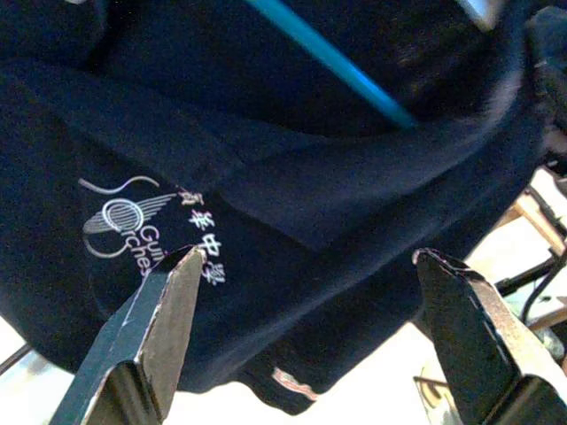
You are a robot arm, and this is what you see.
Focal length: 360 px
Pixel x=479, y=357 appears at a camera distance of 3 in.
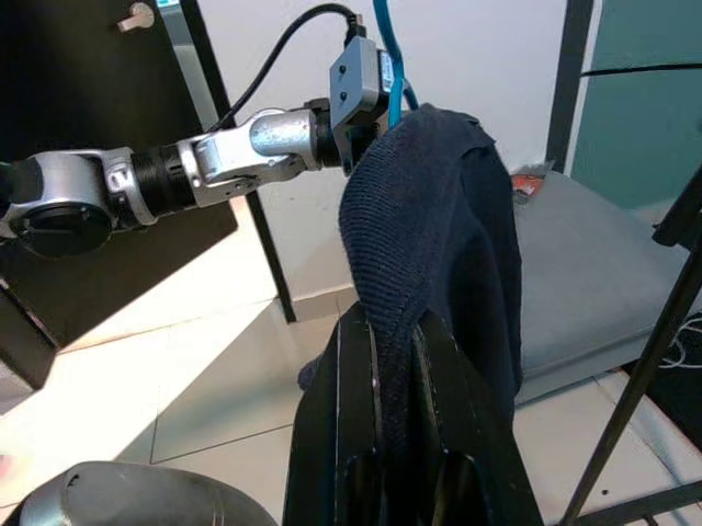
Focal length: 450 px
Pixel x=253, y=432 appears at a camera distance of 41 in.
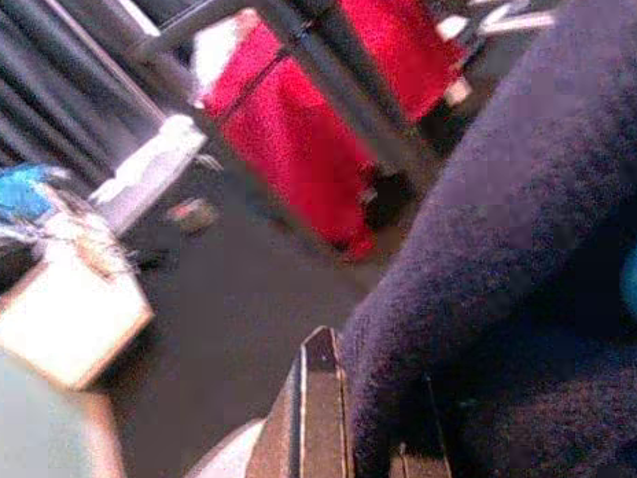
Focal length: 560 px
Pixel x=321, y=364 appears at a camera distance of 3 in.
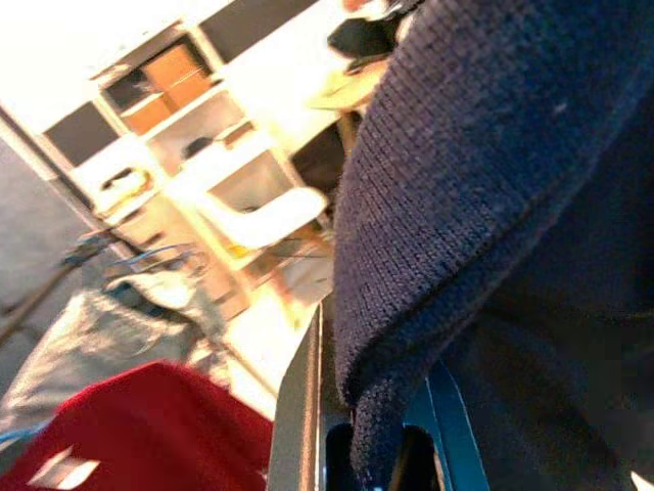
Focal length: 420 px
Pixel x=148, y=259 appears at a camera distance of 35 in.
